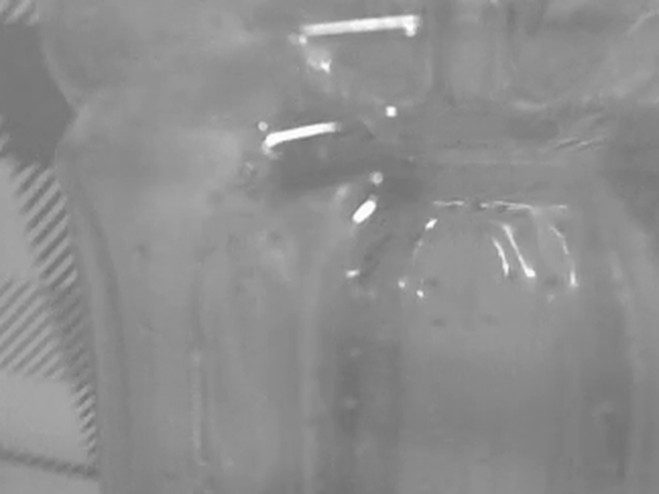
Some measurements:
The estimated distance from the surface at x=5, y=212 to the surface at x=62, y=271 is 5 cm.
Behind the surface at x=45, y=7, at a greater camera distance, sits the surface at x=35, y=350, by 15 cm.
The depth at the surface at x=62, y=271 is 55 cm.
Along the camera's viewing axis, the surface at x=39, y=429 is 64 cm out.
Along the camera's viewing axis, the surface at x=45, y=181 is 52 cm out.
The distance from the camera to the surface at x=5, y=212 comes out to 54 cm.
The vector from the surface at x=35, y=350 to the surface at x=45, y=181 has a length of 14 cm.
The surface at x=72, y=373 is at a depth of 60 cm.
